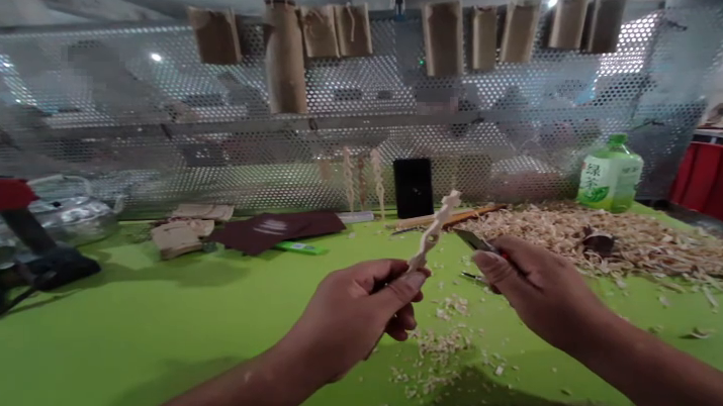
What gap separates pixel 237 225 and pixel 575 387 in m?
0.641

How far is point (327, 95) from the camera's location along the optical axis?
5672 millimetres

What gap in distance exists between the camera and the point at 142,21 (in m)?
5.467

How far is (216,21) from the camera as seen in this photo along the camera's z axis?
0.560m

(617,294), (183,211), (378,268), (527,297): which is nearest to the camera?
(527,297)

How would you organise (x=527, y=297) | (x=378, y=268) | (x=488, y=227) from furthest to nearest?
1. (x=488, y=227)
2. (x=378, y=268)
3. (x=527, y=297)

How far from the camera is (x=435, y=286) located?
43.5 centimetres

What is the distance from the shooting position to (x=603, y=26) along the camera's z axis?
540mm

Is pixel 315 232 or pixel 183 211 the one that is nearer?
pixel 315 232

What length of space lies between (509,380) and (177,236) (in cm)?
62.2

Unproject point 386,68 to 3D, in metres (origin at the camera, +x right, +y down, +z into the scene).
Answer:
(0.357, -2.432, 4.418)

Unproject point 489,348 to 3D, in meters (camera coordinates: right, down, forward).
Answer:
(0.134, 0.200, 0.316)

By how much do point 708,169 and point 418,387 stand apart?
1.729 m

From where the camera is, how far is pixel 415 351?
0.326 m

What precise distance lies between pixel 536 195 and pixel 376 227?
0.420 m

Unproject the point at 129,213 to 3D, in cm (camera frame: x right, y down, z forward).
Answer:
(-57.3, 3.7, 86.8)

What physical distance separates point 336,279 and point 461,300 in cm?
23.2

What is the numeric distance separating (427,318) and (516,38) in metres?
0.627

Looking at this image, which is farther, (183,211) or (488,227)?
(183,211)

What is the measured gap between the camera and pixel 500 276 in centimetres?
23.3

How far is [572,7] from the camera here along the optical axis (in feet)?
1.730

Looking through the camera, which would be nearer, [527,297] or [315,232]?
[527,297]

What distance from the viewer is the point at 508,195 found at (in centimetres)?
76.6
